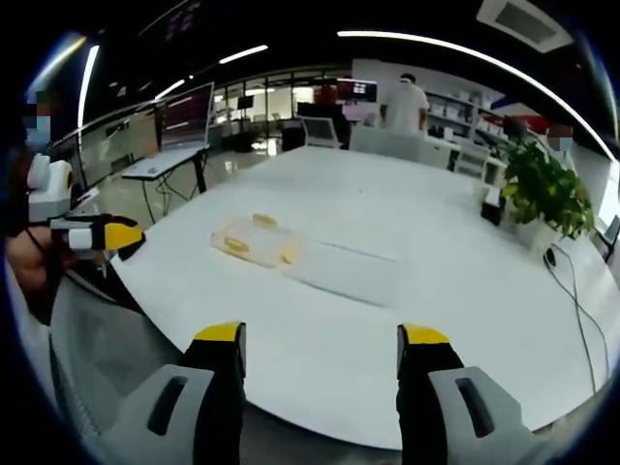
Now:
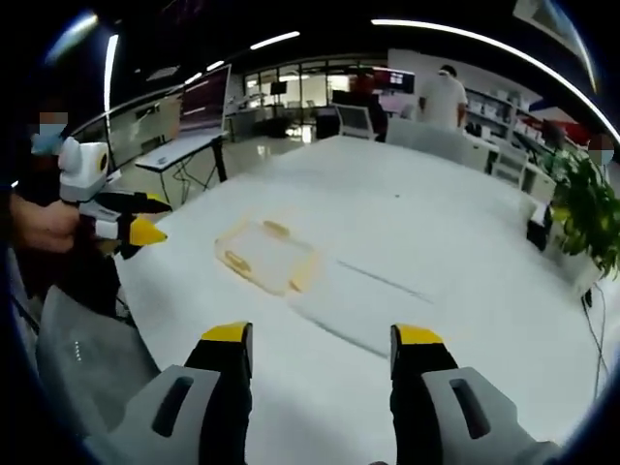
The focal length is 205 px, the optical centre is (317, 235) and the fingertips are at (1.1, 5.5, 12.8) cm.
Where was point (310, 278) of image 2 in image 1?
[298, 254]
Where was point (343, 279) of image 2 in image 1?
[325, 253]
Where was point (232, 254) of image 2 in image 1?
[232, 239]
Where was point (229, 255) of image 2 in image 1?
[228, 241]
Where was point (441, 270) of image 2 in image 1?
[406, 243]
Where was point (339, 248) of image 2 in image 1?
[319, 231]
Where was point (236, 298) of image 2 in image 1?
[233, 276]
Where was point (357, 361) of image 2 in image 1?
[345, 308]
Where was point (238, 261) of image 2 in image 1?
[238, 244]
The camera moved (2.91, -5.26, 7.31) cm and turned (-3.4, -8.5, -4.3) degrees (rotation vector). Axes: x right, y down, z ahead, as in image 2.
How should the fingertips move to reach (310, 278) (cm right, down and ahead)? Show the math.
Match in image 1: (298, 254)
Lens distortion: small
Corrected for the turn = (298, 254) rotated by (3.4, 8.5, 4.3) degrees = (328, 241)
Disparity in y = 241 - 278 = -37 px
Pixels from centre = 241 - 235 = 6 px
Depth = (focal length · move down - pixels from centre · move ahead) / disparity = (205 · (-5.26) - 6 · 7.31) / (-37) = (-1078.3 - 43.86) / (-37) = -1122.16 / (-37) = 30.3 cm
Right of the camera ≈ -1.1 cm
Down from the camera ≈ 6.6 cm
From the fingertips = (right, down, depth) - fingertips = (-1.1, 6.6, 30.3) - (1.1, 5.5, 12.8) = (-2.2, 1.1, 17.5) cm
Would the fingertips close on that exact spot? no
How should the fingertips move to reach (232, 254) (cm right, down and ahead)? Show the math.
Match in image 1: (232, 239)
Lens distortion: small
Corrected for the turn = (232, 239) rotated by (3.4, 8.5, 4.3) degrees = (266, 222)
Disparity in x = 266 - 232 = 34 px
Pixels from centre = 266 - 317 = -51 px
Depth = (focal length · move right - pixels from centre · move ahead) / disparity = (205 · 2.91 - (-51) · 7.31) / 34 = (596.55 - (-372.81)) / 34 = 969.36 / 34 = 28.5 cm
Right of the camera ≈ -12.6 cm
Down from the camera ≈ 2.8 cm
From the fingertips = (right, down, depth) - fingertips = (-12.6, 2.8, 28.5) - (1.1, 5.5, 12.8) = (-13.7, -2.7, 15.7) cm
Would the fingertips close on that exact spot? no
